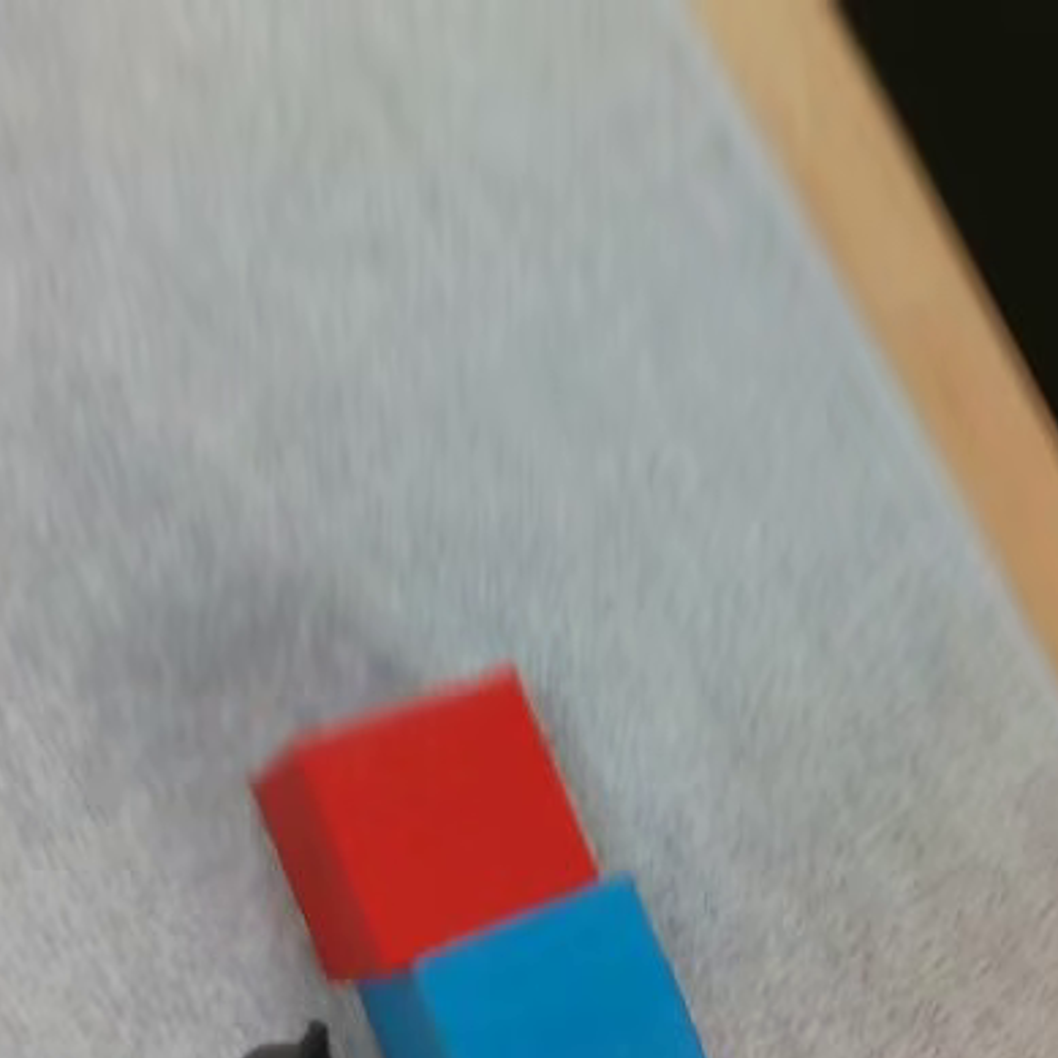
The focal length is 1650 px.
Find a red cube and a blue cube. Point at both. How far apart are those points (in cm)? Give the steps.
Red cube: at (420, 822), depth ≈ 25.8 cm
Blue cube: at (534, 1040), depth ≈ 25.6 cm
Gap in the image plane ≈ 3.8 cm
Depth gap = 25.8 - 25.6 = 0.2 cm
Total distance = √(gap in the image plane² + depth gap²) = √(3.8² + 0.2²) = 3.8 cm
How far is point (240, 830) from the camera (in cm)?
28.5
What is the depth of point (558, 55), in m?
0.344
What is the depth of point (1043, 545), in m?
0.367
